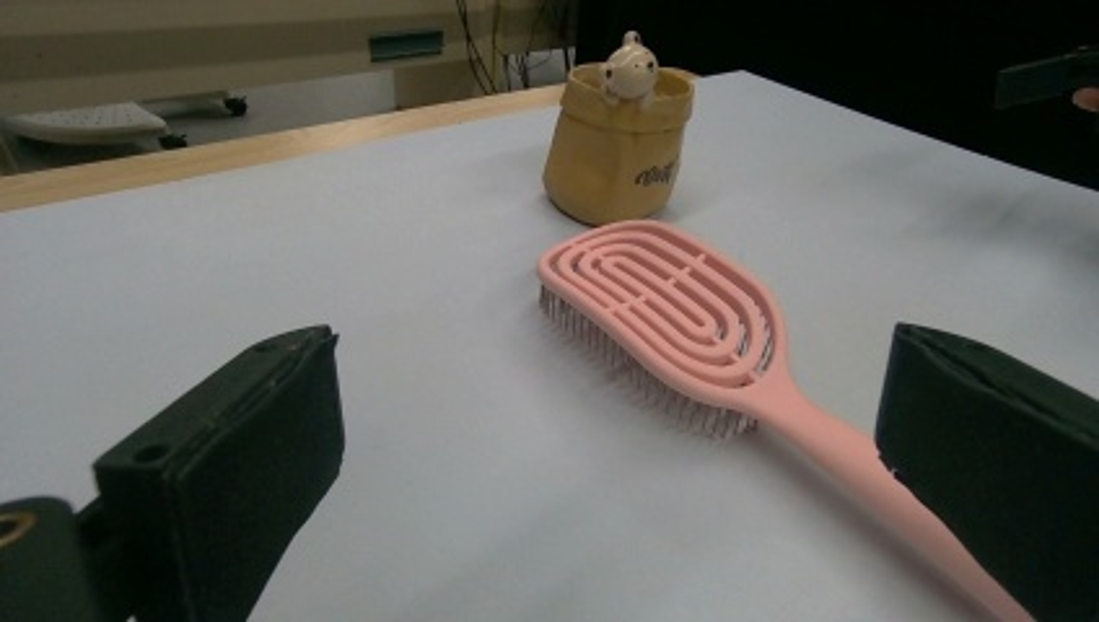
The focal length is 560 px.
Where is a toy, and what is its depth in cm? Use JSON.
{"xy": [631, 68], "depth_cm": 28.0}
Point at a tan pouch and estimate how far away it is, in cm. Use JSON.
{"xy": [613, 161], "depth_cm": 31.6}
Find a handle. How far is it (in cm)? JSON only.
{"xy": [822, 434], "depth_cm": 19.8}
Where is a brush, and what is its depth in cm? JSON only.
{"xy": [677, 314], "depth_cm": 23.0}
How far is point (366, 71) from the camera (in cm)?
146.3
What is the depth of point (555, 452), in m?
0.210
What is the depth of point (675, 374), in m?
0.205
